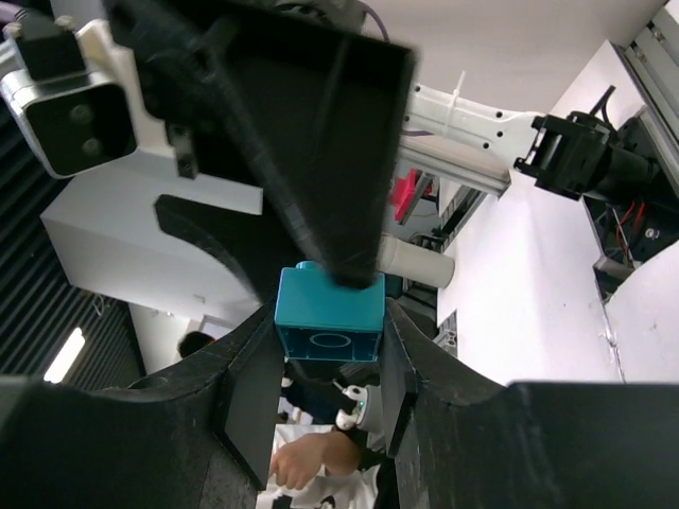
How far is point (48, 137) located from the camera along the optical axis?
17.7cm

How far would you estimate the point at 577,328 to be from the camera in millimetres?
520

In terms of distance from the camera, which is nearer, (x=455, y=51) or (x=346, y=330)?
(x=346, y=330)

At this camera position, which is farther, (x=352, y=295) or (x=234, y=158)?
(x=234, y=158)

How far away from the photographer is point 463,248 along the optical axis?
96.6 cm

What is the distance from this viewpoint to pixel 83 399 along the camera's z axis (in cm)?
4.0

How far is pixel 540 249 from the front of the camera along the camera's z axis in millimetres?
655

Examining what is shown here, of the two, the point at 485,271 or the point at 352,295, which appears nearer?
the point at 352,295

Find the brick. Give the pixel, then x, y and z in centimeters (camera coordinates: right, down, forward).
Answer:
[328,312], at (-0.6, 1.7, 11.8)

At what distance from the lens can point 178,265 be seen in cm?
292.7

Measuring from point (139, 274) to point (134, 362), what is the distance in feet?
5.692

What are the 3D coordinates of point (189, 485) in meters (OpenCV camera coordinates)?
(-0.025, 0.037, 0.064)

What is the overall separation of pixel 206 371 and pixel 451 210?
1.103 m

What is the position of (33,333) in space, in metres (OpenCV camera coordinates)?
(-2.224, 0.578, 2.900)

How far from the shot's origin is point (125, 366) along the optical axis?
416.0cm

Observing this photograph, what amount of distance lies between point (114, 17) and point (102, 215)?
312.5 centimetres

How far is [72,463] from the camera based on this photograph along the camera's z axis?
1.53 inches

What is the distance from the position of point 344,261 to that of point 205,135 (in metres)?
0.126
